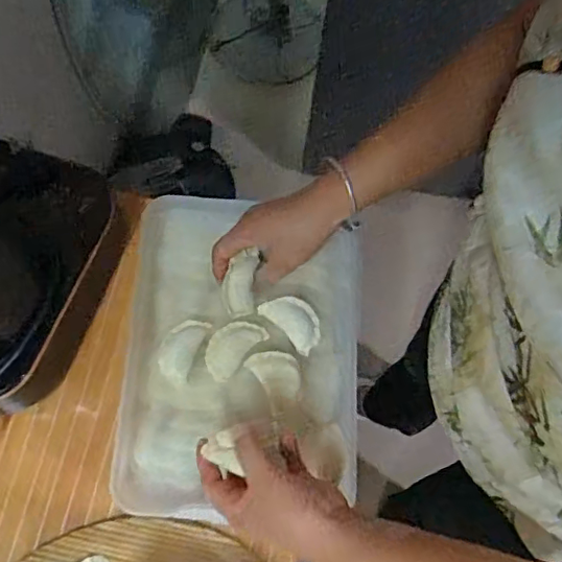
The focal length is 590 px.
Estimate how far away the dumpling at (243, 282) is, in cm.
58.4
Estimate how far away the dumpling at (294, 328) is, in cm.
59.5
